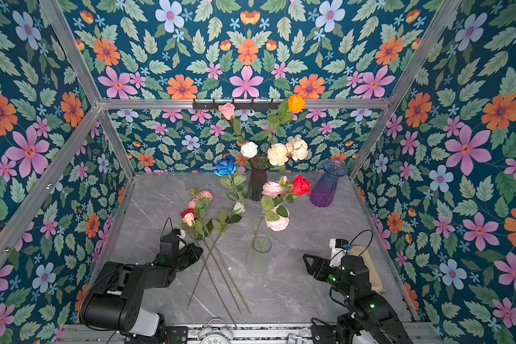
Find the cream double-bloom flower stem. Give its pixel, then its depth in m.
(279, 153), 0.776 m
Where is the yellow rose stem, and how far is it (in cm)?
(296, 103), 86.1 cm
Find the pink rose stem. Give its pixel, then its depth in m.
(227, 110), 0.845 m
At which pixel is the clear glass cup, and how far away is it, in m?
(261, 247), 0.792 m
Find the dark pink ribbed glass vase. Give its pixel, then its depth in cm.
(258, 165), 93.0 cm
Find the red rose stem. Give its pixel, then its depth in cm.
(301, 186), 59.5 cm
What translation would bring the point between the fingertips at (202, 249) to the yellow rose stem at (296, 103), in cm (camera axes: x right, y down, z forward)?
35.7, -56.1, -7.8
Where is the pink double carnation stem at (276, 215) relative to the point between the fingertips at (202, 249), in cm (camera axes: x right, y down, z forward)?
24.0, -16.3, -29.9
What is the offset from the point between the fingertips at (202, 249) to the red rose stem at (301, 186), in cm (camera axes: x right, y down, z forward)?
29.5, -24.3, -34.4
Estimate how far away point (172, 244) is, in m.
0.75
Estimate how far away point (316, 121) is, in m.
1.02
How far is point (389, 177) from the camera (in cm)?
98.8
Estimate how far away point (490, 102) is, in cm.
60.4
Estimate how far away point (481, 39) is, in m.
0.63
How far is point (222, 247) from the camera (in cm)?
96.3
